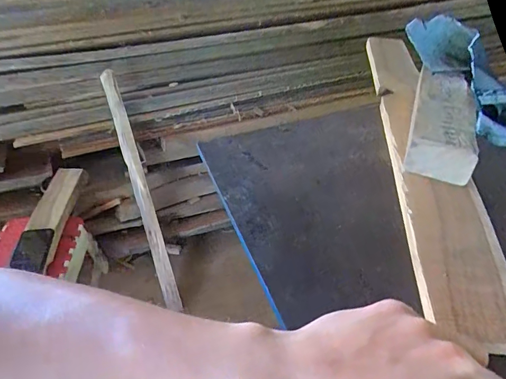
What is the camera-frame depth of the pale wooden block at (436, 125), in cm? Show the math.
Edges: (457, 75), (437, 180)
Actual size across the view ≈ 11.3 cm
Apparent size = √((457 − 437)² + (180 − 75)²) = 107 px
Focal length ≈ 400 px
Depth = focal length × actual size / apparent size = 400 × 11.3 / 107 = 42.2 cm
